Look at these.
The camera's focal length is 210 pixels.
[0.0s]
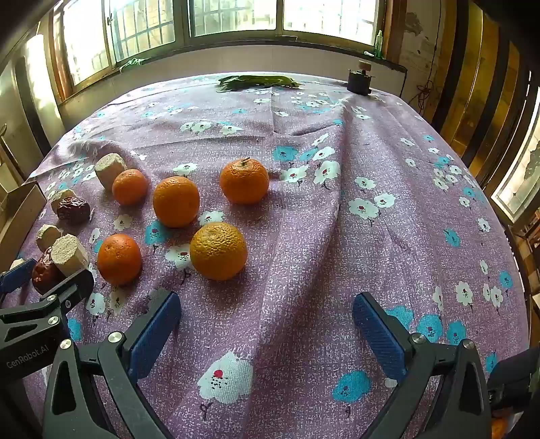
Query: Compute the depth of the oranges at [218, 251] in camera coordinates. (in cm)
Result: 10.4
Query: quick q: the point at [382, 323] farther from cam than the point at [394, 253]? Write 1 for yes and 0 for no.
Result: 0
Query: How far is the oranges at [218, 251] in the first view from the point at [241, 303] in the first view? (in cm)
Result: 3.2
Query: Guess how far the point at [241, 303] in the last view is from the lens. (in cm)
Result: 11.0
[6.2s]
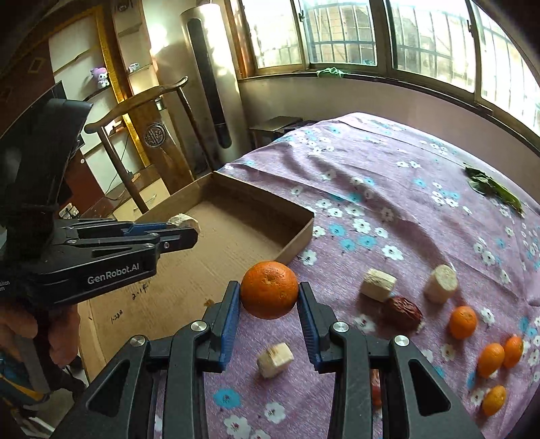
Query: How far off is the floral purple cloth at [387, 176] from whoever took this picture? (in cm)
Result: 31.3
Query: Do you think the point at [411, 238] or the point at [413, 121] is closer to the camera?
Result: point at [411, 238]
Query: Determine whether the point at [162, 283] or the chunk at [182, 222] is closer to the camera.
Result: chunk at [182, 222]
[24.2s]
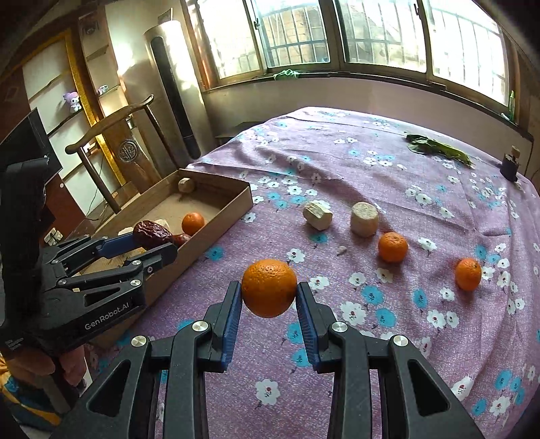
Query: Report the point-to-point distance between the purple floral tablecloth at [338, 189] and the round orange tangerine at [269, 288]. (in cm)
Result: 23.2
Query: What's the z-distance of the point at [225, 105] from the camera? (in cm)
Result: 169.2
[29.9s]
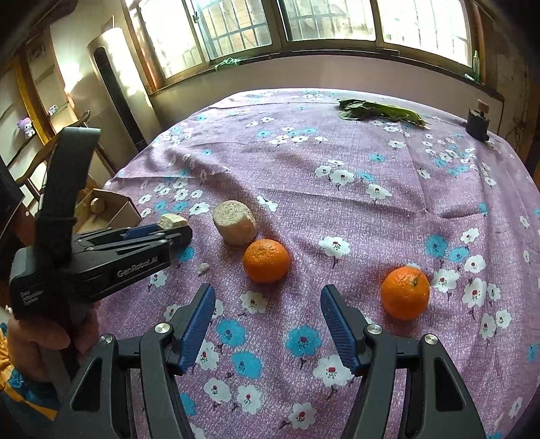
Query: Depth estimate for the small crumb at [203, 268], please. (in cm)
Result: 18.0
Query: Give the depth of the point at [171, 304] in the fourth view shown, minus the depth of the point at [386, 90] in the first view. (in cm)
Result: -70.8
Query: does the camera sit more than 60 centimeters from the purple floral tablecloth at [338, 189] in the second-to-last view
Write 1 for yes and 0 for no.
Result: 0
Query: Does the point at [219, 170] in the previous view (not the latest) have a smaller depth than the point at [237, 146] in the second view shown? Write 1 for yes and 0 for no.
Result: 1
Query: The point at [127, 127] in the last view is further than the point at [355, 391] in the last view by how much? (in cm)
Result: 128.9
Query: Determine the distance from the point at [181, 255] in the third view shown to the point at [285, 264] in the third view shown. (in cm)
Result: 15.6
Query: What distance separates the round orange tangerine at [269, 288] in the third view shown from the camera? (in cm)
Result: 10.9
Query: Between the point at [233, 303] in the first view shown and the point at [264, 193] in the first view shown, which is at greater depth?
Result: point at [264, 193] in the first view shown
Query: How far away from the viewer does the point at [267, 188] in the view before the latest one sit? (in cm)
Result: 34.2
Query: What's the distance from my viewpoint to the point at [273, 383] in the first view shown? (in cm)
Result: 8.3
